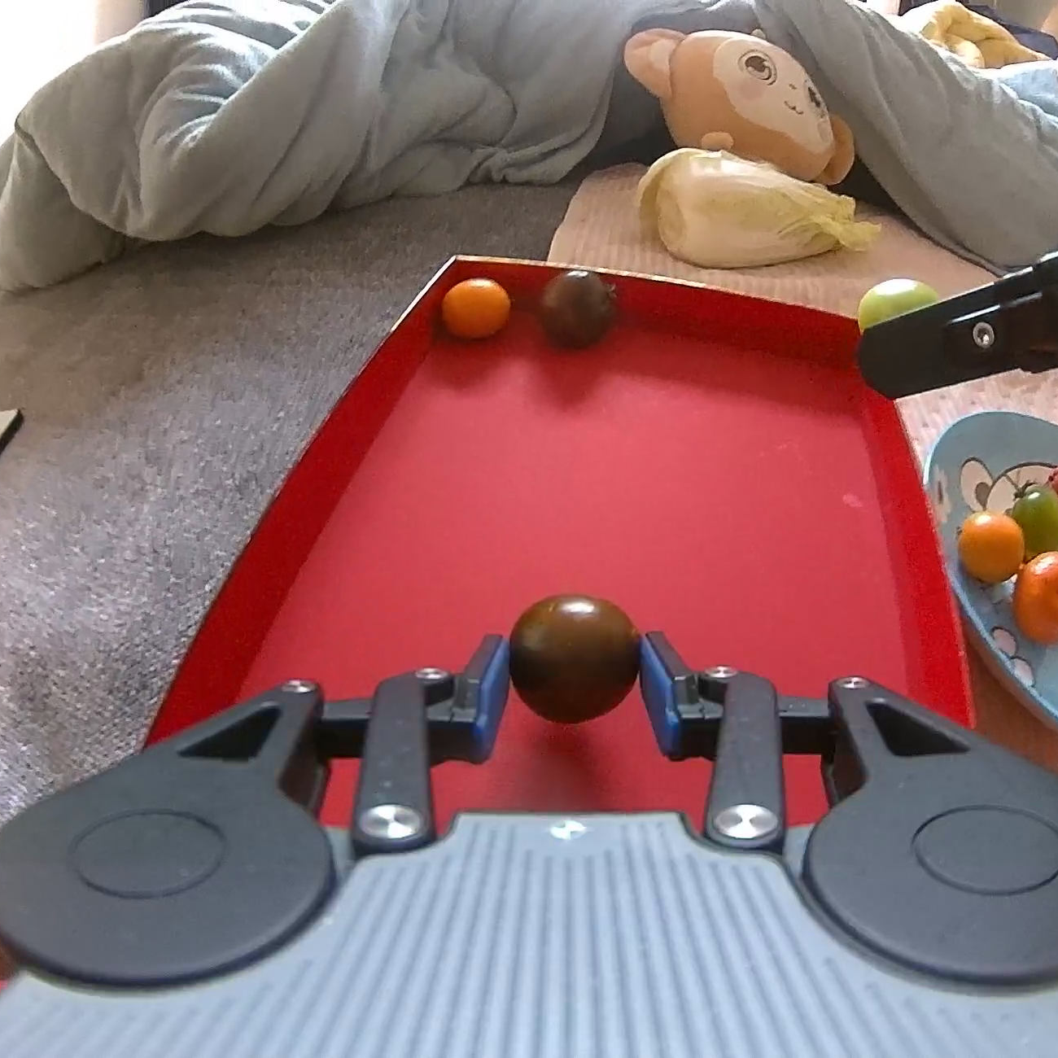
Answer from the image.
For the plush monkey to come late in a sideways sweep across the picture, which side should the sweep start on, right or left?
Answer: Left.
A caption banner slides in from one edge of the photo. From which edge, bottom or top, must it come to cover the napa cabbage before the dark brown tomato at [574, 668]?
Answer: Top.
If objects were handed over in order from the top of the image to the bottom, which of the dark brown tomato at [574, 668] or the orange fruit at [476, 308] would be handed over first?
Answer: The orange fruit.
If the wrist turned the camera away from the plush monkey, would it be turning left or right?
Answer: Left.
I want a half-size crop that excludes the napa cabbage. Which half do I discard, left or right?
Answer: Right.
